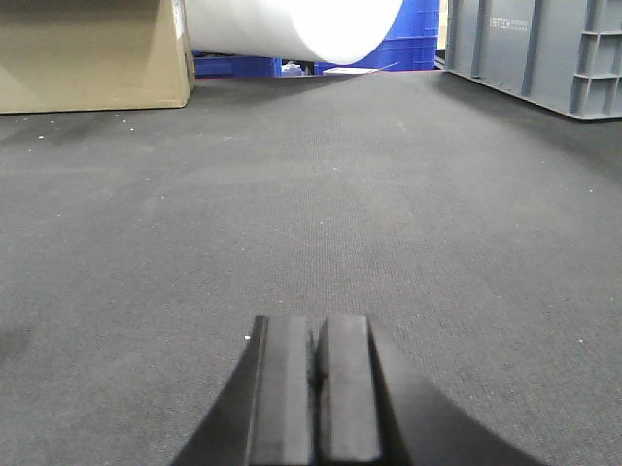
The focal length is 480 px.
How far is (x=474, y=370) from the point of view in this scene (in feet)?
0.98

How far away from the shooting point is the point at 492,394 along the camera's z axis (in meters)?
0.28

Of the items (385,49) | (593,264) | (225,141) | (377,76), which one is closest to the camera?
(593,264)

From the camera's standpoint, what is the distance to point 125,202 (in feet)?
1.85

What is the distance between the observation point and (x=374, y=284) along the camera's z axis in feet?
1.28

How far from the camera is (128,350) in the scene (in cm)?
32.8

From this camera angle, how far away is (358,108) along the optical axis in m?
0.94

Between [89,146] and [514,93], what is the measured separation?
30.43 inches

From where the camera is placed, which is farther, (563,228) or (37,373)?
(563,228)

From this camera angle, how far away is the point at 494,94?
0.99 m

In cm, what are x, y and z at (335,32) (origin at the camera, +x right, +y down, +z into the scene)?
(5.9, -43.1, 112.2)

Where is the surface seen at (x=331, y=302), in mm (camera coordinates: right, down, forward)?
(17, 66, 370)

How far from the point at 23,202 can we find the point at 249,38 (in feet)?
2.36

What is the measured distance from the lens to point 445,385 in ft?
0.94

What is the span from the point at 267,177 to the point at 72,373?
35.8 cm

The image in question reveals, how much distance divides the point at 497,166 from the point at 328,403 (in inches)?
23.78

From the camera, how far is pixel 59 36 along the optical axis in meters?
0.93

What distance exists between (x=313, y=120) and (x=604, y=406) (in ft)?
2.22

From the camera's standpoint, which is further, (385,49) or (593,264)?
(385,49)

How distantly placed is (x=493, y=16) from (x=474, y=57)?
9.5cm

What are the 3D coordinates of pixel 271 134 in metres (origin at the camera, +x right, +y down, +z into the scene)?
(-0.064, -0.138, 0.798)

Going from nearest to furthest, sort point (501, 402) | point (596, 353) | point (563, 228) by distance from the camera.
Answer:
point (501, 402) < point (596, 353) < point (563, 228)

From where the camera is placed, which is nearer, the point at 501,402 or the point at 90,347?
the point at 501,402
